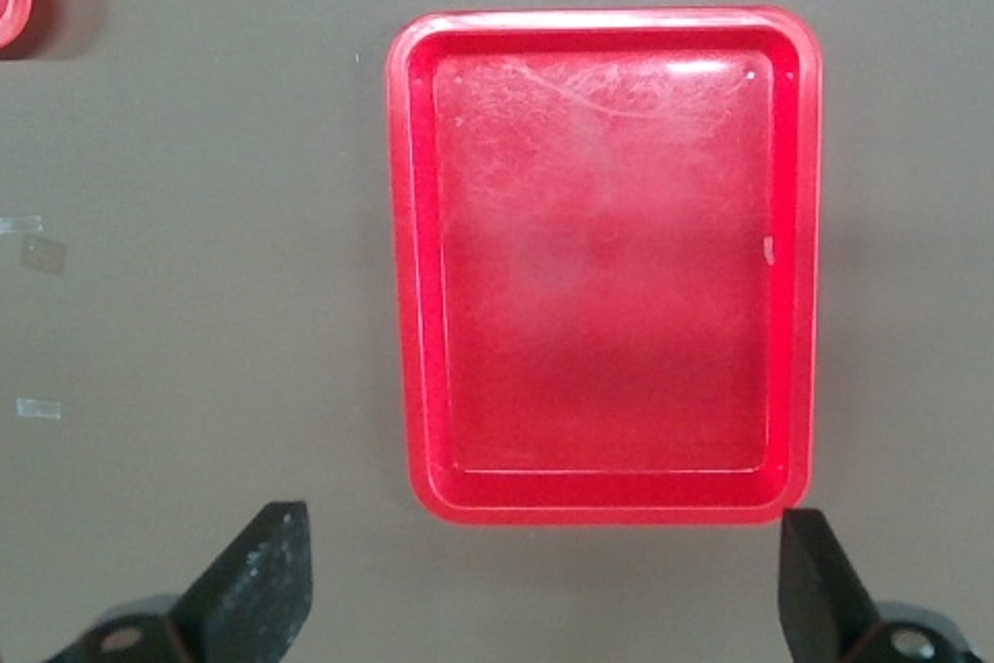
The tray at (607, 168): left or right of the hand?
For the tray at (607, 168), it's right.
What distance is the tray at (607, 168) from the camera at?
Depth: 52.5 cm.
